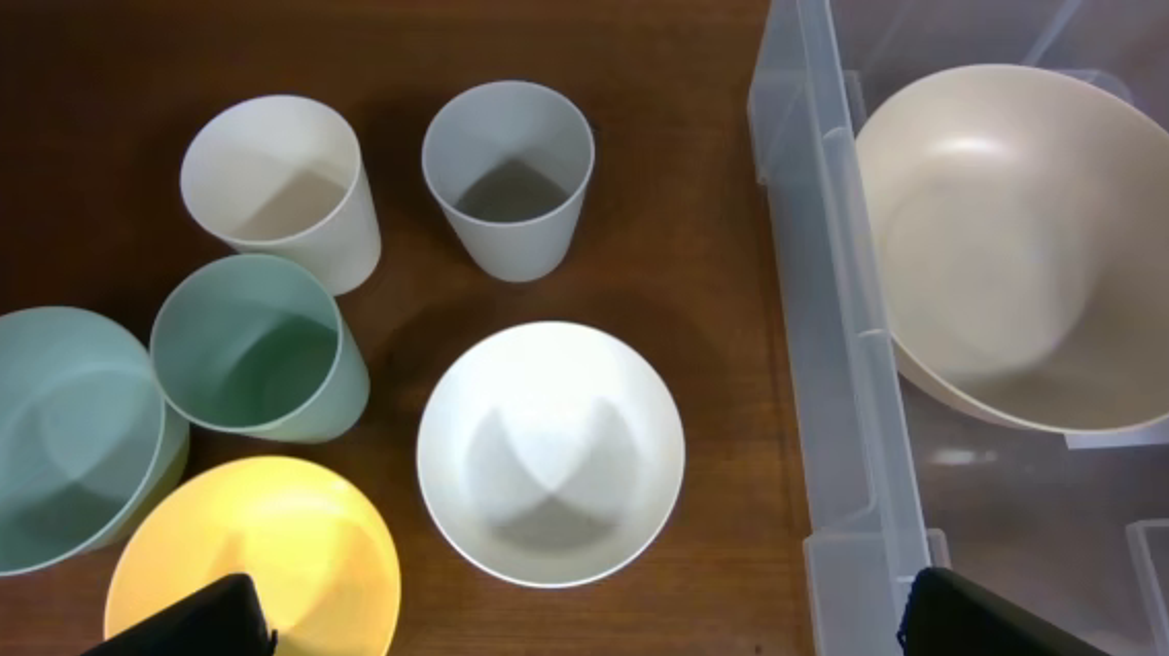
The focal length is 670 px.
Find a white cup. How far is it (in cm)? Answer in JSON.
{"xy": [272, 175], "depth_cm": 33.8}
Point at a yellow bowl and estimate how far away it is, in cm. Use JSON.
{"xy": [268, 521], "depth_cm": 32.5}
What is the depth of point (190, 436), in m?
0.339
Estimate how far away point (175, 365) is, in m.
0.277
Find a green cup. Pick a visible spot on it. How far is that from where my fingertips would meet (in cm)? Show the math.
Where the fingertips would meet: at (586, 608), depth ≈ 9.5 cm
Green cup: at (58, 430), depth ≈ 33.5 cm
Forward = object depth − fingertip depth = 33.5 − 9.5 = 24.0 cm
Right of the fingertips ≈ -27.0 cm
Down from the fingertips ≈ -0.4 cm
Straight-line distance = √(forward² + right² + down²) = √(24.0² + (-27.0)² + (-0.4)²) = 36.1 cm
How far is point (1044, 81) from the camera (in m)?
0.352
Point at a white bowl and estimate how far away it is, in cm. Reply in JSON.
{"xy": [552, 449], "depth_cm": 34.5}
